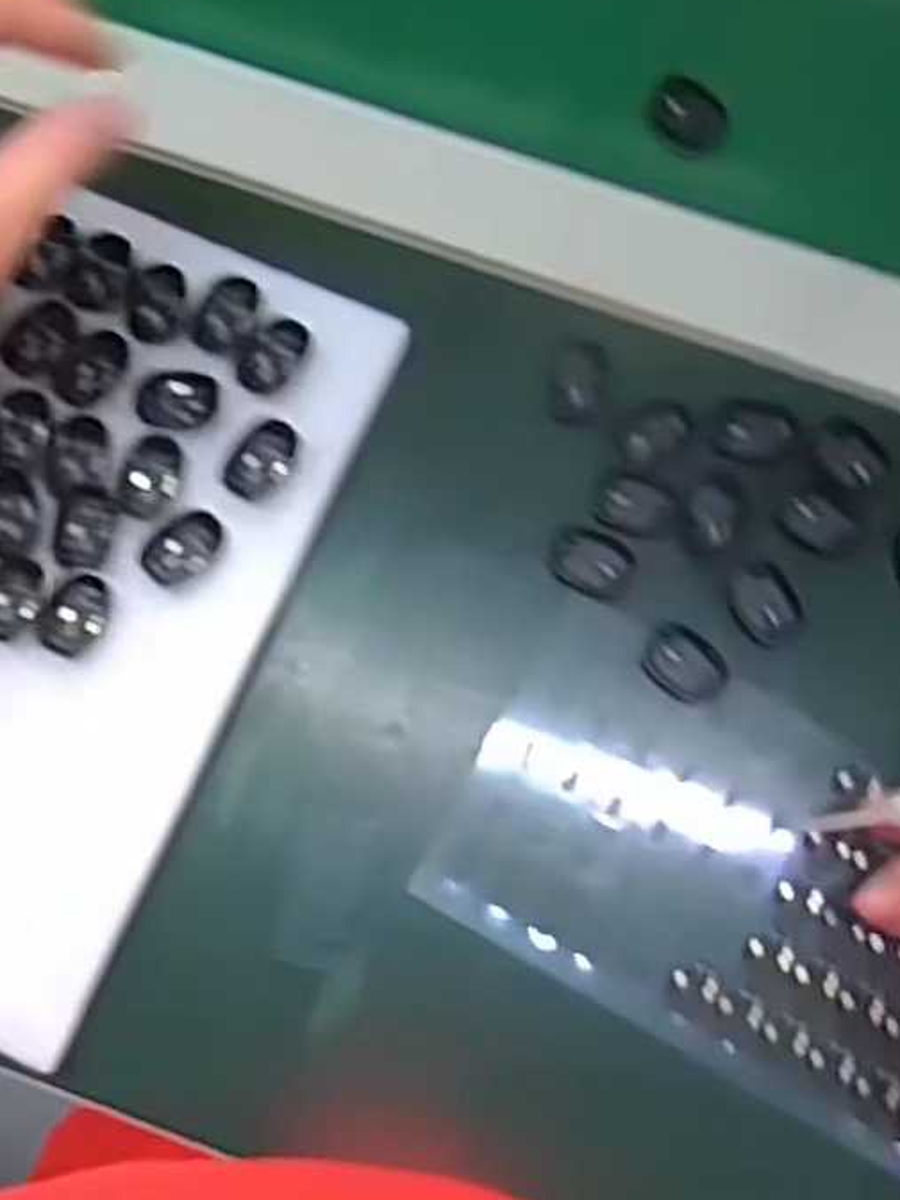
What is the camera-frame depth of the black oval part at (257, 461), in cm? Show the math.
Edges: (288, 425), (238, 498)
Actual size parallel to the image plane: about 2.8 cm
Size in pixels = sqrt((288 - 238)^2 + (498 - 425)^2) = 88 px
Focal length: about 1140 px
Depth = focal length * actual size / size in pixels = 1140 * 2.8 / 88 = 36.3 cm
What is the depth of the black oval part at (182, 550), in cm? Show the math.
Edges: (151, 581), (214, 517)
Actual size parallel to the image plane: about 2.8 cm
Size in pixels = sqrt((214 - 151)^2 + (581 - 517)^2) = 90 px
Depth = focal length * actual size / size in pixels = 1140 * 2.8 / 90 = 35.5 cm
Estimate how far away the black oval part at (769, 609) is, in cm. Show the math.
Edges: (738, 566), (788, 639)
Actual size parallel to the image plane: about 2.8 cm
Size in pixels = sqrt((788 - 738)^2 + (639 - 566)^2) = 88 px
Depth = focal length * actual size / size in pixels = 1140 * 2.8 / 88 = 36.3 cm
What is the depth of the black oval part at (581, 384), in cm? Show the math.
Edges: (577, 341), (577, 427)
Actual size parallel to the image plane: about 2.8 cm
Size in pixels = 427 - 341 = 86 px
Depth = focal length * actual size / size in pixels = 1140 * 2.8 / 86 = 37.1 cm
